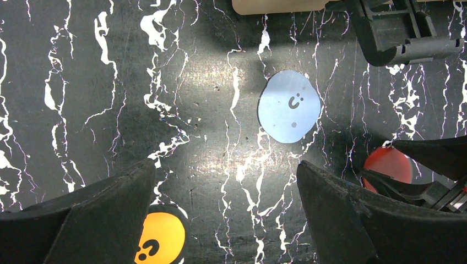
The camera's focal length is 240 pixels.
Input: How far does the blue-grey coaster at (289, 107) sit to either side of the jaws?
a. right 7.8 cm
b. left 7.8 cm
Output: a.
Input: Robot, how far are your fingertips from the orange coaster at (162, 236)?
a. 45.7 cm
b. 19.3 cm
c. 29.7 cm
Output: b.
Input: From the tips of the fingers, how far forward along the approach axis is the blue-grey coaster at (289, 107)?
a. 28.6 cm
b. 13.4 cm
Output: b.
